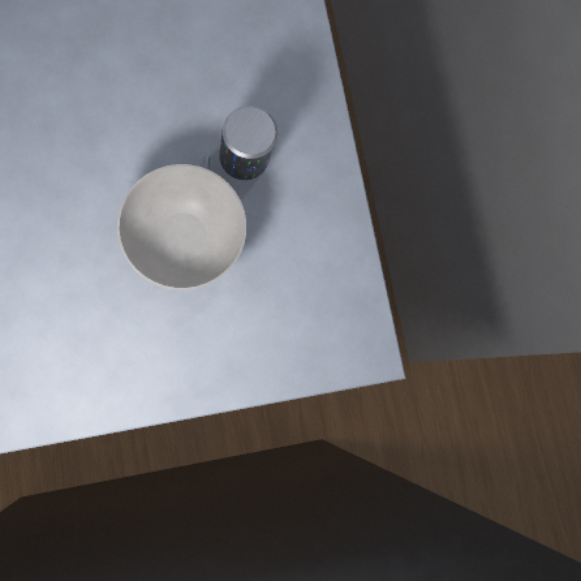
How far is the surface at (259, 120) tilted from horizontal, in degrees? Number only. 1
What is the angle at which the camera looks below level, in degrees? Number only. 79
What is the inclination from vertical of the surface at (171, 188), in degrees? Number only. 35
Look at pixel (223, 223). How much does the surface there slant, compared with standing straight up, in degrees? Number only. 43
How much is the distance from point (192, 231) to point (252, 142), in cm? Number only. 16.4
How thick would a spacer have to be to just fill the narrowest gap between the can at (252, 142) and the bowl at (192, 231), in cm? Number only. 2.8
